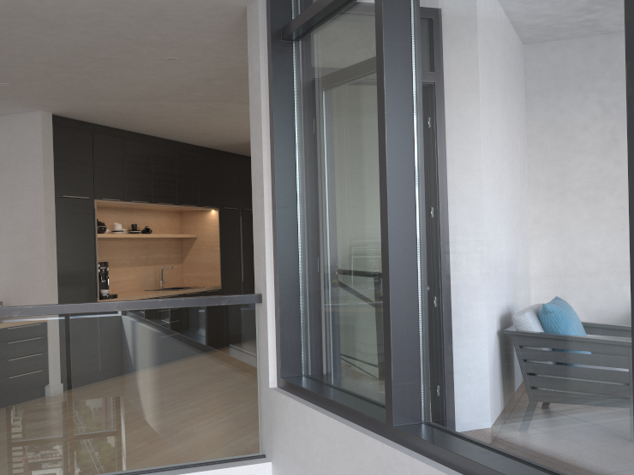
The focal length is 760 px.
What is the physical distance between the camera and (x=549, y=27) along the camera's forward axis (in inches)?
87.9

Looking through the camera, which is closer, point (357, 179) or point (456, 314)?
point (456, 314)

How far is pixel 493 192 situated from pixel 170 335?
2.08 metres

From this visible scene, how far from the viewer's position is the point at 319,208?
379cm

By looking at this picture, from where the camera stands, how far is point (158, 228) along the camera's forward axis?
9917 millimetres

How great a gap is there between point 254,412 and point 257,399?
0.07 m

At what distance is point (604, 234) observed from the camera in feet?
6.72

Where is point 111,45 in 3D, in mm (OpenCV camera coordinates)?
(-1342, -1254, 4960)

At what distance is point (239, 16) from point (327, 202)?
143 centimetres

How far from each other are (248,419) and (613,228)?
8.50ft

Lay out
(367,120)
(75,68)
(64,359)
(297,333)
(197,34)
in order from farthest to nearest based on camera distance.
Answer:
(75,68) → (197,34) → (297,333) → (64,359) → (367,120)

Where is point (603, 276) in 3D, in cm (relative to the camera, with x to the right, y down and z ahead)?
(76, 11, 205)

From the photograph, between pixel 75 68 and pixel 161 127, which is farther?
pixel 161 127

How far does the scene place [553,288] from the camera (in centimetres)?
224

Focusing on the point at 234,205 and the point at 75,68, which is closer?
the point at 75,68

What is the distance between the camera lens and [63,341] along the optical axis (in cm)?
373

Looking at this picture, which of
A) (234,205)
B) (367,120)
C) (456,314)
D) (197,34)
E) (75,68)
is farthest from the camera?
(234,205)

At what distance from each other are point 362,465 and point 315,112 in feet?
5.71

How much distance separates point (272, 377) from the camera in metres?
4.05

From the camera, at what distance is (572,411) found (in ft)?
7.10

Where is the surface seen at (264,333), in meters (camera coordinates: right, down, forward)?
(-0.29, 0.52, 4.10)

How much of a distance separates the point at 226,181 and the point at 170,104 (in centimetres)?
344

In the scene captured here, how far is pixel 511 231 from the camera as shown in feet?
7.89
